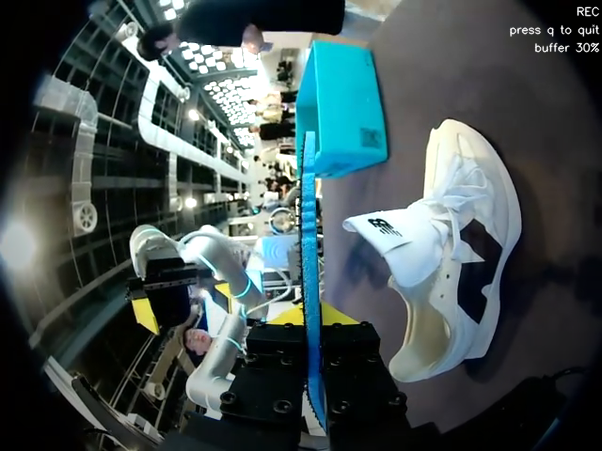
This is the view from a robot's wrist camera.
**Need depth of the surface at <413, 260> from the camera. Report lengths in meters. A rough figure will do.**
0.1

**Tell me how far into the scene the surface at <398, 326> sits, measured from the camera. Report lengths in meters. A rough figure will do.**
0.4

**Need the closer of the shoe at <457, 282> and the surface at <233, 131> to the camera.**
shoe at <457, 282>

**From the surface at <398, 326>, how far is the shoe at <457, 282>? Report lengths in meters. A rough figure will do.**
0.3

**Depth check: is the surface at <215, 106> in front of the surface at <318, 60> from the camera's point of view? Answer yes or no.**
no

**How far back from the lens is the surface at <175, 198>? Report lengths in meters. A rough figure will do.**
5.5

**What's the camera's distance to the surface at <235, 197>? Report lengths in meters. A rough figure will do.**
7.6

